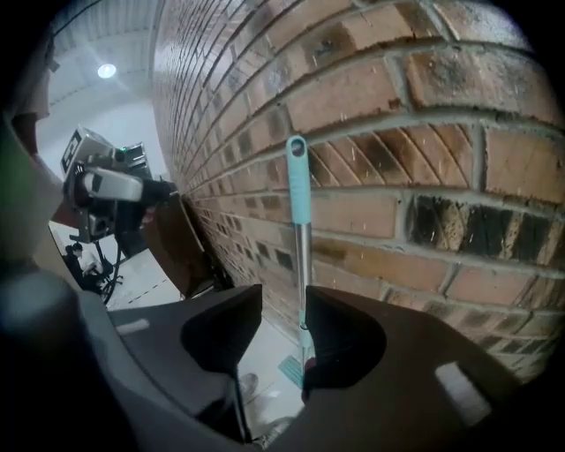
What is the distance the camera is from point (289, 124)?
140 millimetres

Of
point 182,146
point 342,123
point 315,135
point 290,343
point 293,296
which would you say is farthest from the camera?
point 290,343

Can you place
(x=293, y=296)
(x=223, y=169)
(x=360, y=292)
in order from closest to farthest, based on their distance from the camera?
1. (x=360, y=292)
2. (x=223, y=169)
3. (x=293, y=296)

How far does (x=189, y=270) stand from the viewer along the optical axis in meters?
1.027

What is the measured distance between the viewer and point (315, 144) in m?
0.131

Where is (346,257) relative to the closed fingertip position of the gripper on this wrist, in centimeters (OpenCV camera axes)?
(9.3, -0.5, 6.1)

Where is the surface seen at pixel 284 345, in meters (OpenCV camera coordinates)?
(0.010, 0.834, 0.707)

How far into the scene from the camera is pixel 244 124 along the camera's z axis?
191 millimetres

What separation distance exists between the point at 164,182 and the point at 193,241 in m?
1.630

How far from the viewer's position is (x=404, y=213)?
98 millimetres

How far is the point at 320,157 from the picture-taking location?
13.5cm

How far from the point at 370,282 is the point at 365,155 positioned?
158 mm

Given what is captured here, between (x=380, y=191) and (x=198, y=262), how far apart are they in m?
1.432

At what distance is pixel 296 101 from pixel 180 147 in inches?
34.29

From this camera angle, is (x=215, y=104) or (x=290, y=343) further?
(x=290, y=343)

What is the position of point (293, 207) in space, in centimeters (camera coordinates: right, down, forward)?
(1.2, -1.6, 15.6)

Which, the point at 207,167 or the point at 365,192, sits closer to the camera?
the point at 365,192

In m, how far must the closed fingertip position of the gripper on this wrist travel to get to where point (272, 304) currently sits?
0.571

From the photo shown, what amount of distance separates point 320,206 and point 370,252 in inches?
3.31

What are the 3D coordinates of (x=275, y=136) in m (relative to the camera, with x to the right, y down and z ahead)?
(-0.010, -0.115, 0.162)

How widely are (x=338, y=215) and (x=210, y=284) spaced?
141.0cm

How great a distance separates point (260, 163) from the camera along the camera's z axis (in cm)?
20.7

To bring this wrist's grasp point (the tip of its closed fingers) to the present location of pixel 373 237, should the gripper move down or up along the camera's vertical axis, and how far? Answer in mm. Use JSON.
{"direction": "up", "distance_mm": 35}

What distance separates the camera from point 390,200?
0.104 meters

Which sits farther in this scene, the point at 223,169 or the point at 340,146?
the point at 223,169

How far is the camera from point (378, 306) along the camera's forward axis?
2.11 inches

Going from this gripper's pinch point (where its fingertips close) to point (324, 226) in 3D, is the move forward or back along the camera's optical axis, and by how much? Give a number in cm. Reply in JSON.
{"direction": "forward", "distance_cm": 6.7}
